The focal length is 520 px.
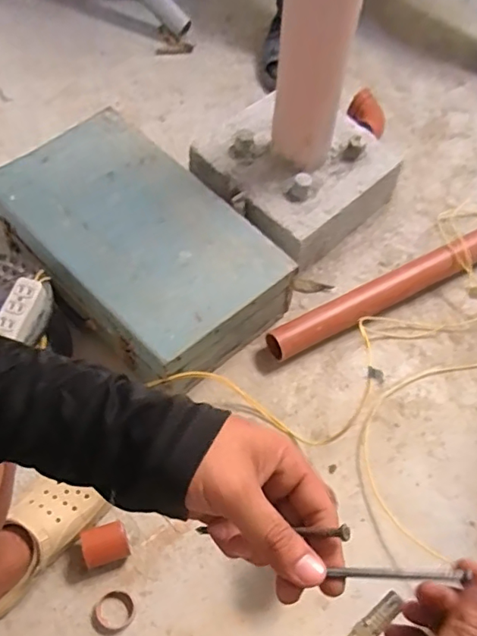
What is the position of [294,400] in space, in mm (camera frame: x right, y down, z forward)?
(100, 158, 928)

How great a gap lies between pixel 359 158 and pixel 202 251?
375 millimetres

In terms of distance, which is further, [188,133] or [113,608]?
[188,133]

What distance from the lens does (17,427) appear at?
0.284 metres

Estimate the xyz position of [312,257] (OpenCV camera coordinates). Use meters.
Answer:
(0.143, -0.093, 1.091)

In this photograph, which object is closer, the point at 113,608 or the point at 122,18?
the point at 113,608

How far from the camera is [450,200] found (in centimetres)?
119.2

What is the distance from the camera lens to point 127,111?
132.7cm

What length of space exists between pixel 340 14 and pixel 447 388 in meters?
0.590

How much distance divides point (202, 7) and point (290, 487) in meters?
1.552

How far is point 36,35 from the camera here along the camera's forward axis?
1.409 m

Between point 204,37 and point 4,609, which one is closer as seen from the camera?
point 4,609

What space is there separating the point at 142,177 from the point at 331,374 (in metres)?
0.491

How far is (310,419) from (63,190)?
58.7 cm

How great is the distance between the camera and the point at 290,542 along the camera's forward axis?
24.9 cm

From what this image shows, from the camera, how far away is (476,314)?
105.5cm

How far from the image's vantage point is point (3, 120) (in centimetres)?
125.4

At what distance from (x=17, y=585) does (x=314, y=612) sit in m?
0.433

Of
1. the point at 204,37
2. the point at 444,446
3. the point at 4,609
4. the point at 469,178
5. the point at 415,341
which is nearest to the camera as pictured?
the point at 4,609

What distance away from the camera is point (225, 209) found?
0.991 meters

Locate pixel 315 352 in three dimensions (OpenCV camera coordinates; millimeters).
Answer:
(142, 78, 987)

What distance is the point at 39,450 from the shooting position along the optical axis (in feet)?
0.956

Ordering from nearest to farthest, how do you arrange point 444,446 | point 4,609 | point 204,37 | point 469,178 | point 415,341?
point 4,609 < point 444,446 < point 415,341 < point 469,178 < point 204,37
